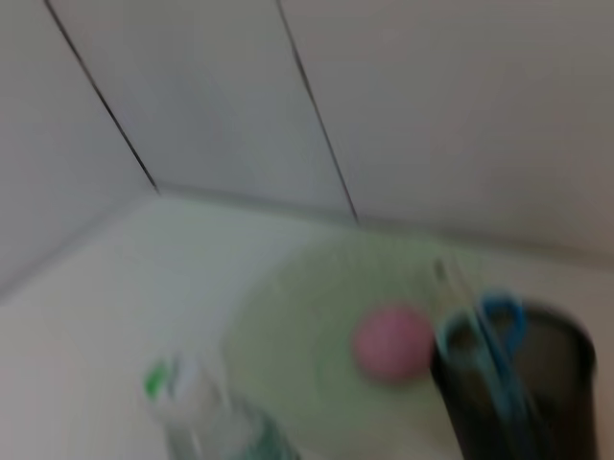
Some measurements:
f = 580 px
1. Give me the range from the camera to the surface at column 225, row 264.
61.4 centimetres.
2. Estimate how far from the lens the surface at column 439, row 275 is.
49.7 centimetres.
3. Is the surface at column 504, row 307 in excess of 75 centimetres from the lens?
Nope.
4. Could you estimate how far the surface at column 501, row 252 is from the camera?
49.7 centimetres.
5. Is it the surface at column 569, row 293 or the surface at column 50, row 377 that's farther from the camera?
The surface at column 50, row 377.
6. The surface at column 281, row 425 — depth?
43.4 centimetres.
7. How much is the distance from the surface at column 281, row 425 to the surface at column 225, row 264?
22.2 centimetres.
